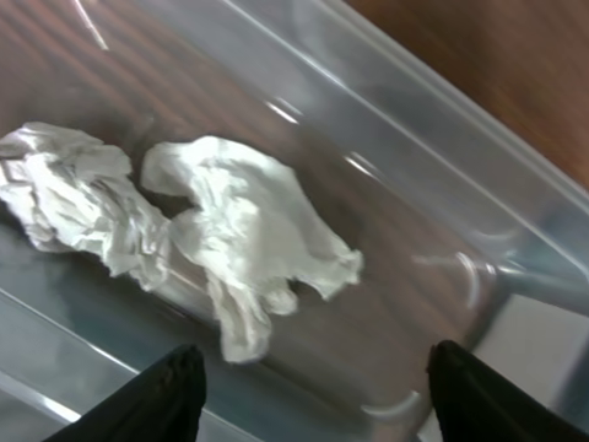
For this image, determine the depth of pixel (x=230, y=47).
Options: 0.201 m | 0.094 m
0.201 m
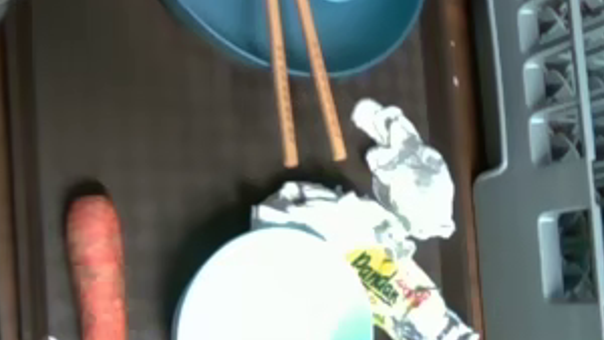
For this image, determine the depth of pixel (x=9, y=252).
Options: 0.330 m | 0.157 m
0.330 m
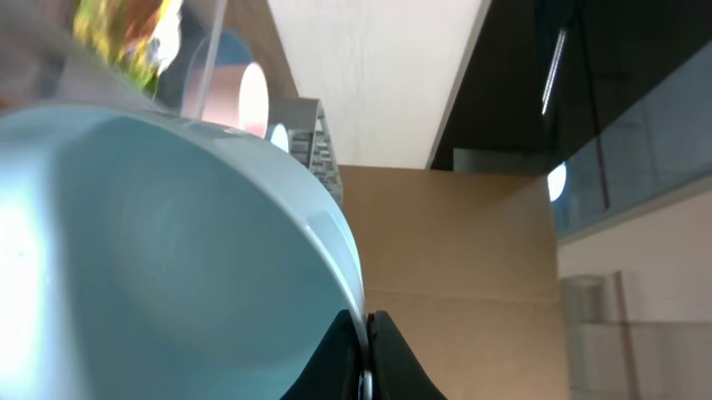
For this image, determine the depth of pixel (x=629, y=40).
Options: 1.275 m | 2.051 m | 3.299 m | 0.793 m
0.793 m
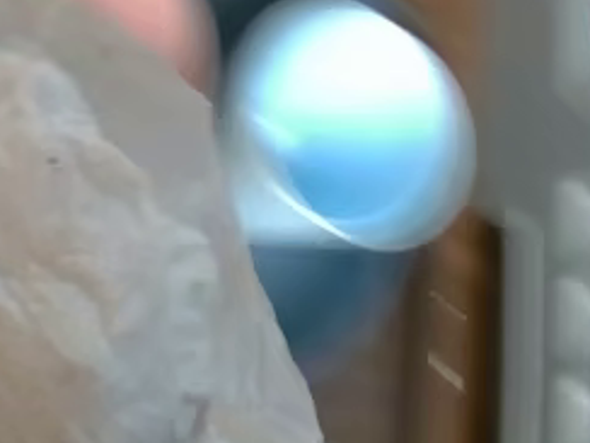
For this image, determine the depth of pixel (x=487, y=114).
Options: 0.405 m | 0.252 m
0.405 m
